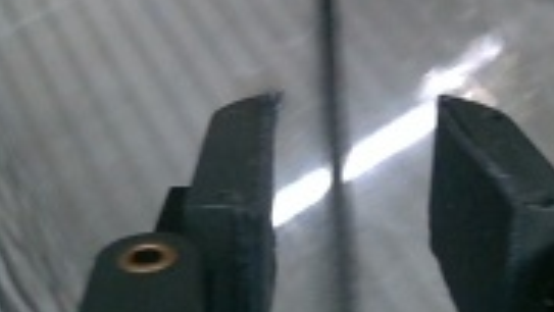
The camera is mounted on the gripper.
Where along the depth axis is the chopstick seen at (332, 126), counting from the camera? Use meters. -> About 0.208 meters.
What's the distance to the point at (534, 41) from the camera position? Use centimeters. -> About 21.2 centimeters.
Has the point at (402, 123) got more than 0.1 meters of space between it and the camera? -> Yes.
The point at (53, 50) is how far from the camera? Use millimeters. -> About 222 millimeters.
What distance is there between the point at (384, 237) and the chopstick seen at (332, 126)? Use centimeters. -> About 3.8 centimeters.
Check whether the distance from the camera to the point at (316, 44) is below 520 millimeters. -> Yes.
